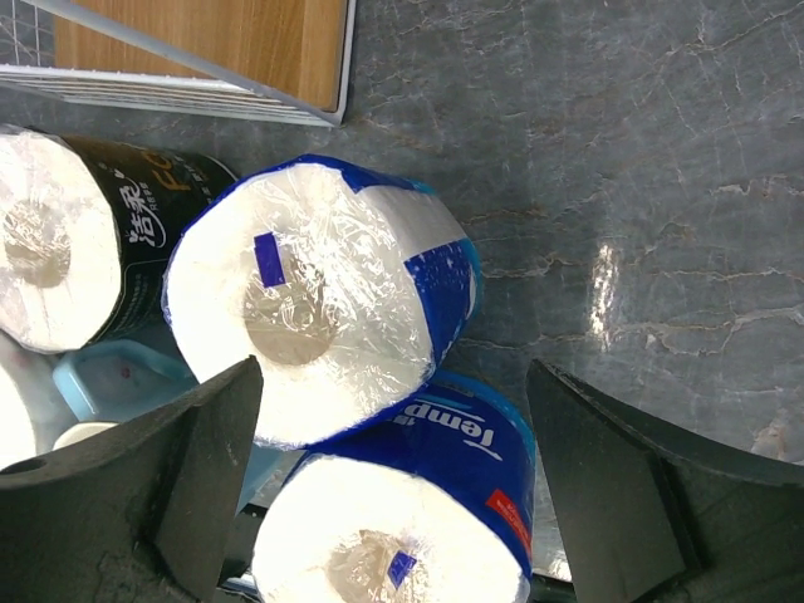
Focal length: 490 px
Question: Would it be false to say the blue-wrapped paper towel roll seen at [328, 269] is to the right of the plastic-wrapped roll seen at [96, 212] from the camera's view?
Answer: no

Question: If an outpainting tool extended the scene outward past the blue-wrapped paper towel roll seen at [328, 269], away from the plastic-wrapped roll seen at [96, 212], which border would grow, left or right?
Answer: right

